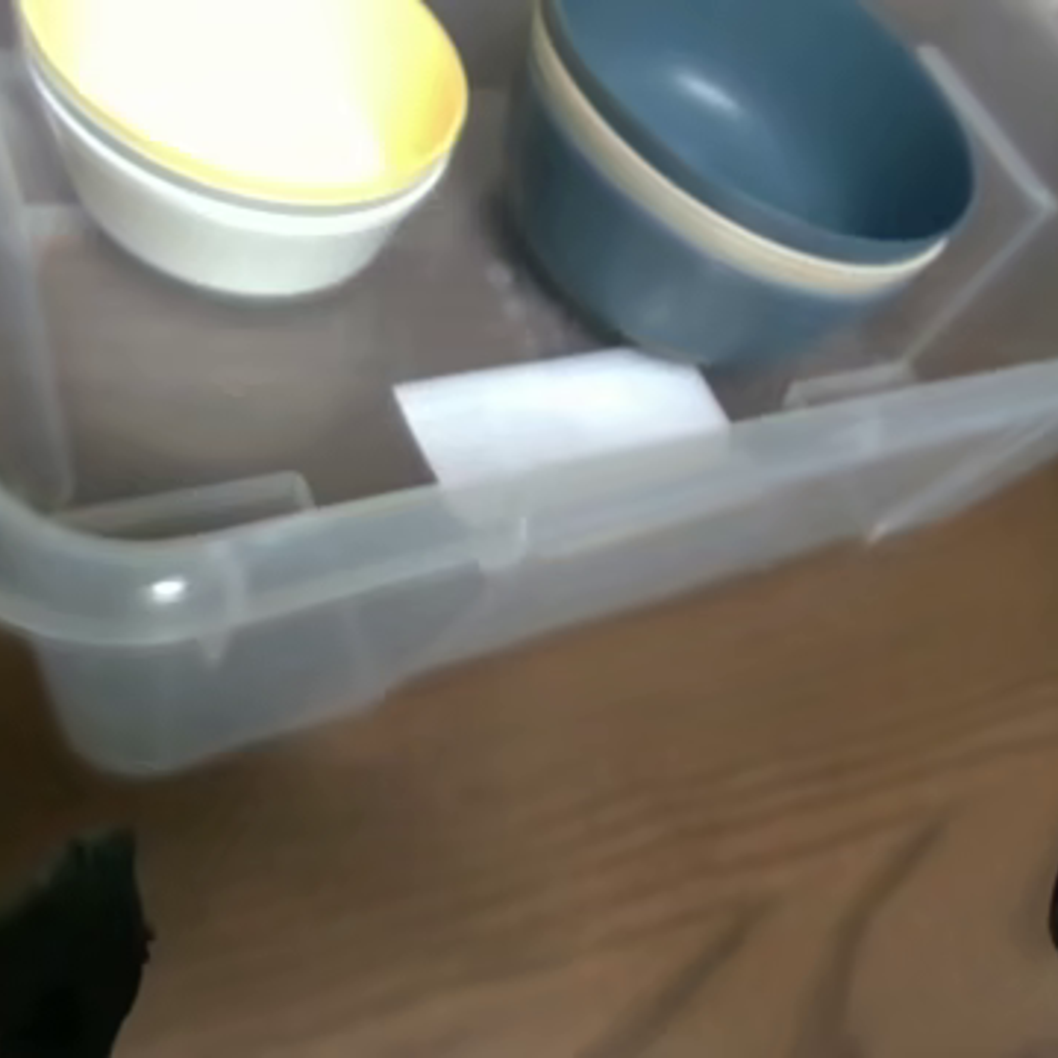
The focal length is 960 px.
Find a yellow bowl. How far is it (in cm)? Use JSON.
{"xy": [289, 101], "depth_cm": 30.8}
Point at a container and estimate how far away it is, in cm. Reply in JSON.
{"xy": [166, 495], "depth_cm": 26.1}
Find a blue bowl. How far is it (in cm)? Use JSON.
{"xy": [771, 98], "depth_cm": 38.9}
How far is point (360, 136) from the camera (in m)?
0.32
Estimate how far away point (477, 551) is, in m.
0.14
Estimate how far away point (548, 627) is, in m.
0.29
